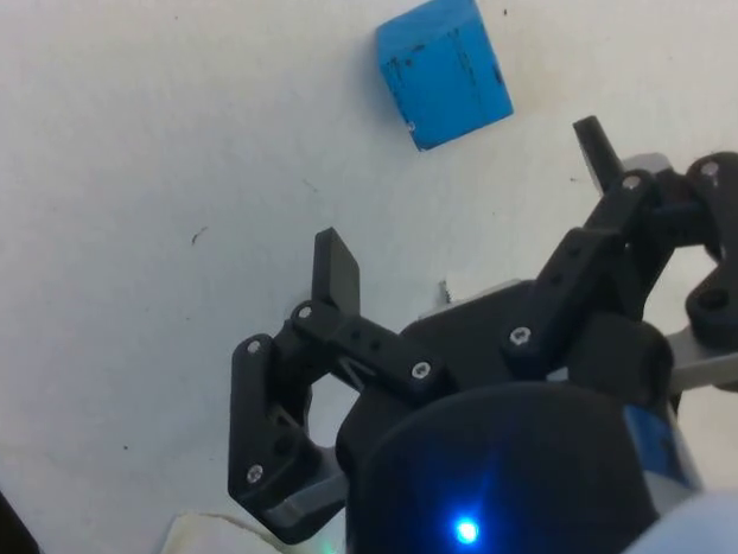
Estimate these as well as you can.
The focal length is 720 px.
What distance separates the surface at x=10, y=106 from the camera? 39.7 cm.
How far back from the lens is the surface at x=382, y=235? 44.3 cm.
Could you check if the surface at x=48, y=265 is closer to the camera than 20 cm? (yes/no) No.
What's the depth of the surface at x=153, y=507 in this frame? 60.3 cm.
